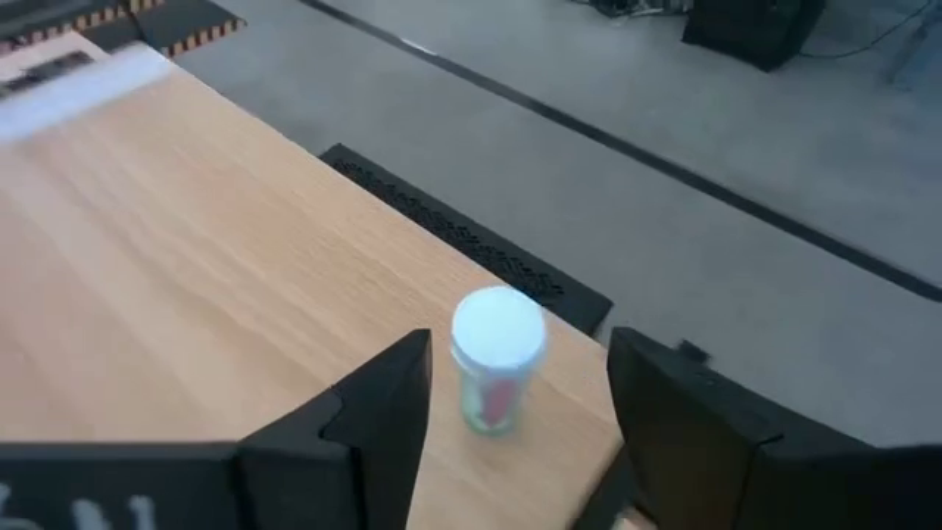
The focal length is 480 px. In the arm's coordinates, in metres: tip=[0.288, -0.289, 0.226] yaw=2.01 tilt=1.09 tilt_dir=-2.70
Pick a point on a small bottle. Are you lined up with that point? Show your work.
Small bottle: pixel (495, 358)
Spot straight below the gripper: (504, 466)
Gap right in the image ≈ -0.005 m
Gap up in the image ≈ 0.010 m
Image right, in the arm's axes = (cos(yaw), sin(yaw)) = (cos(2.01), sin(2.01)) = (-0.425, 0.905)
Image up, in the arm's axes = (-sin(yaw), cos(yaw)) = (-0.905, -0.425)
Move = gap right × image right + gap up × image up = -0.005 × (-0.425, 0.905) + 0.010 × (-0.905, -0.425) = (-0.007, -0.009) m
Goal = tip + move = (0.288, -0.289) + (-0.007, -0.009) = (0.281, -0.298) m
Length of the move = √((-0.007)² + (-0.009)²) = 0.011 m
Lined up (within 0.02 m)? 0.011 < 0.02, so yes
